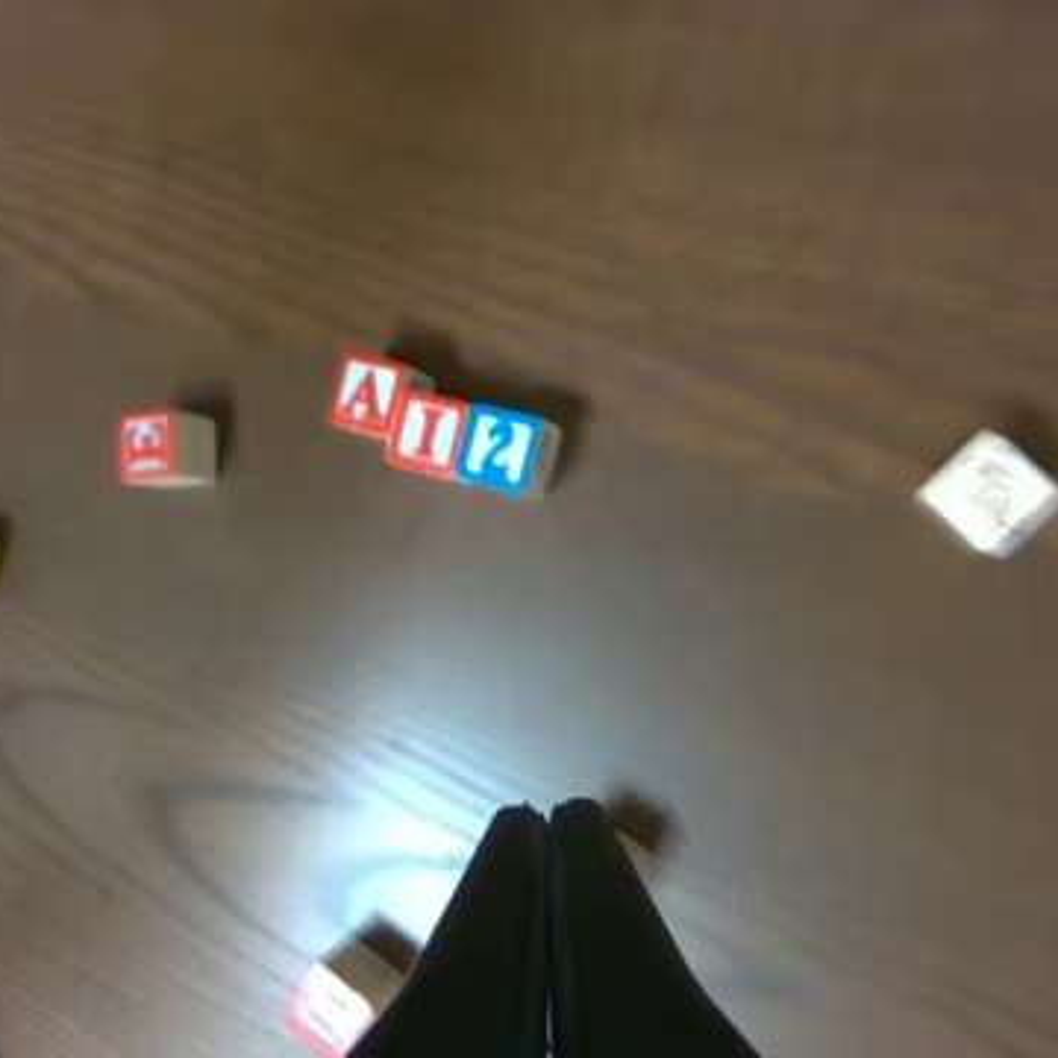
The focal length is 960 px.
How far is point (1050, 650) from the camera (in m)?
0.338
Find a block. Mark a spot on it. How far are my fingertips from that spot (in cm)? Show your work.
Where the fingertips would meet: at (533, 875), depth ≈ 9.5 cm
Block: at (991, 495), depth ≈ 31.8 cm
Forward = object depth - fingertip depth = 31.8 - 9.5 = 22.3 cm
Right of the fingertips ≈ 15.3 cm
Down from the fingertips ≈ -4.5 cm
Distance = sqrt(forward^2 + right^2 + down^2) = sqrt(22.3^2 + 15.3^2 + (-4.5)^2) = 27.4 cm
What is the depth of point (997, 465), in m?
0.319
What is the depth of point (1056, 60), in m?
0.348
